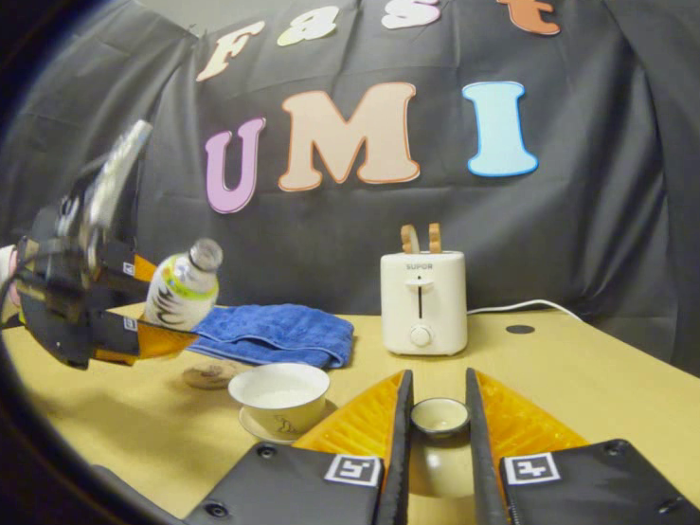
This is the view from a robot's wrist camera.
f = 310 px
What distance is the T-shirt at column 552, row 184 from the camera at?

No T-shirt in this image

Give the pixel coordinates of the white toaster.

column 423, row 298

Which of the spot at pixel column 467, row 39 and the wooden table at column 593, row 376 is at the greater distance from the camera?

The spot at pixel column 467, row 39

